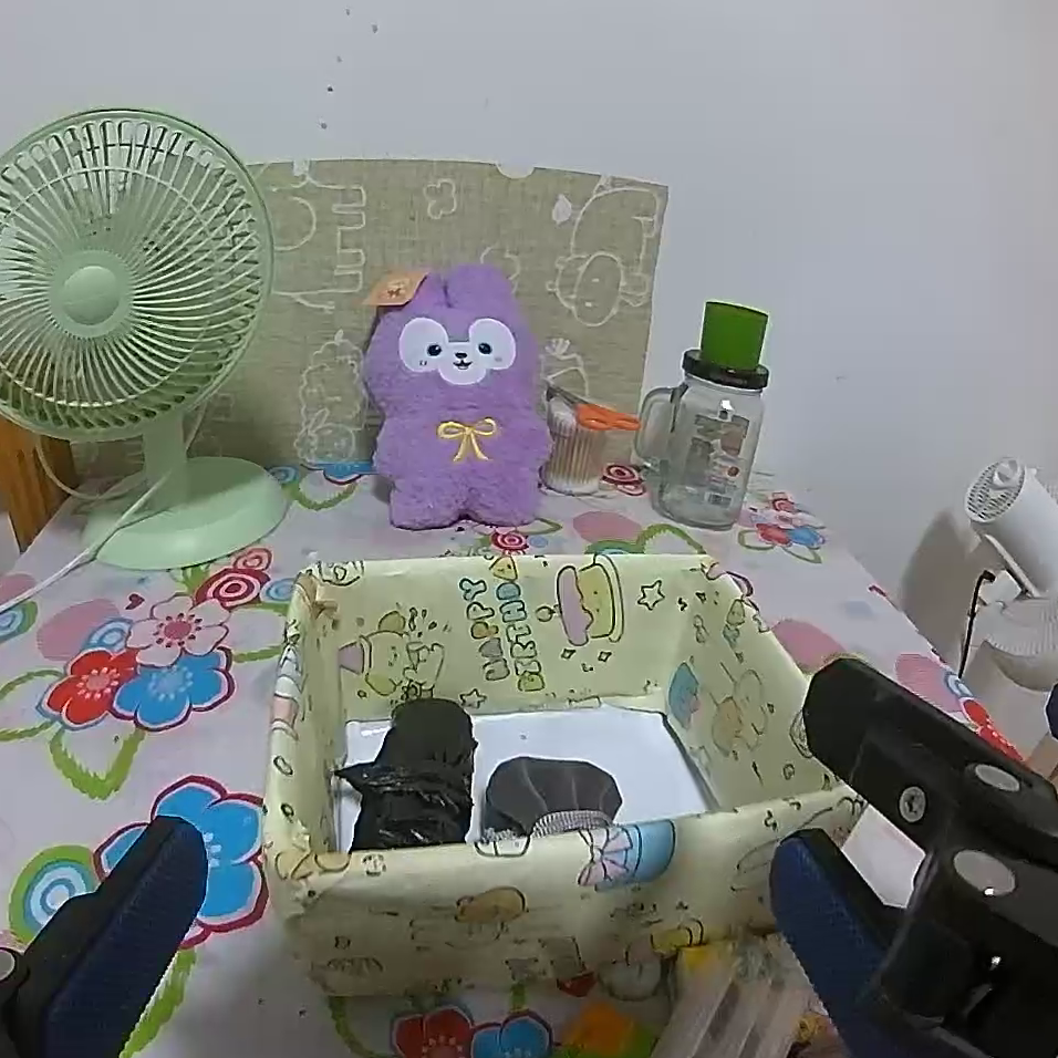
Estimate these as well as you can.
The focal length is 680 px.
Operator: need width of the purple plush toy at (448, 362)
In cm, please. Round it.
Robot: 12 centimeters
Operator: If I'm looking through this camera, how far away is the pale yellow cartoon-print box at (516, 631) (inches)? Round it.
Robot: 12 inches
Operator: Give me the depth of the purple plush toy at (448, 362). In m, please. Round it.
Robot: 0.49 meters
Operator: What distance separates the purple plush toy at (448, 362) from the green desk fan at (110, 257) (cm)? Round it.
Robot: 27 centimeters
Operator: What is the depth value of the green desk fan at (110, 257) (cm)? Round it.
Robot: 29 centimeters
